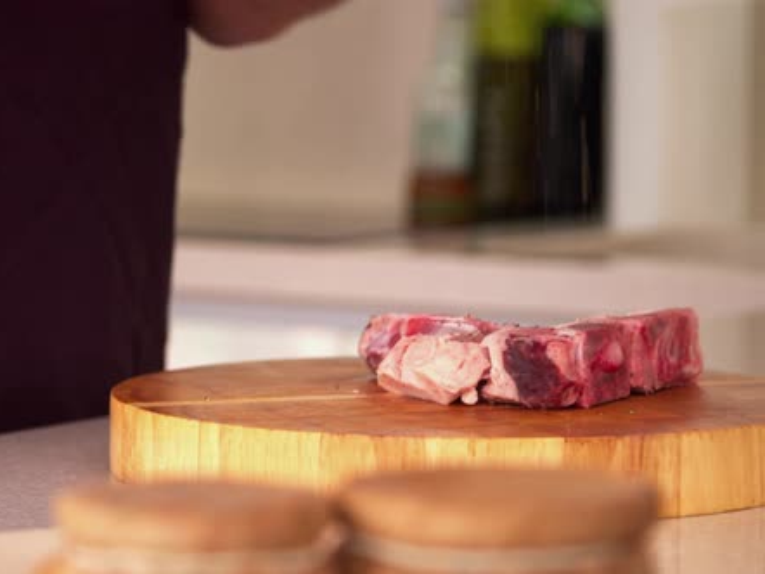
The maximum extent of the wooden lid located at (499, 507) is roughly 0.10 m.
